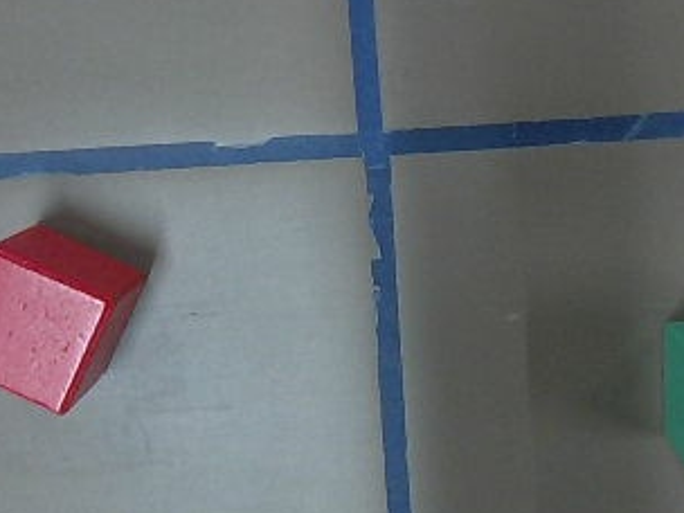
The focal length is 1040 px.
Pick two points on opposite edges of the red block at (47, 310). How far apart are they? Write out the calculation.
True span ≈ 6.7 cm
Opposite edges: (9, 393), (80, 240)
Span in pixels = sqrt((80 - 9)^2 + (393 - 240)^2) = 169 px
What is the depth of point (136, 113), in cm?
41.1
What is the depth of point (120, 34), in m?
0.41
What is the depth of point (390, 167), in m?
0.41
